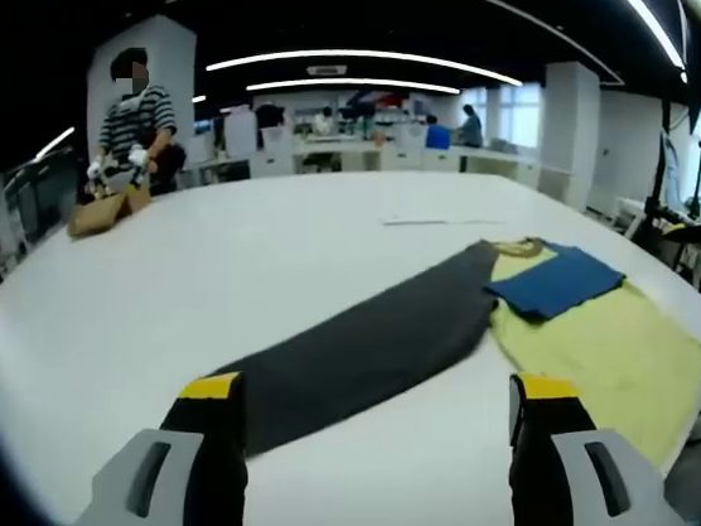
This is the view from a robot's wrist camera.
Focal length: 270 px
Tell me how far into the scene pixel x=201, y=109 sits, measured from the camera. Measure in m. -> Approximately 3.94 m.
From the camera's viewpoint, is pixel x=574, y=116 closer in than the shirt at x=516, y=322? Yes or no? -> No
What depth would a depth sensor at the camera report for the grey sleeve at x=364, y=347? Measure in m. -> I'd estimate 0.24 m.
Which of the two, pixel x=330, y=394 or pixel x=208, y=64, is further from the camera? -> Pixel x=208, y=64 is deeper.
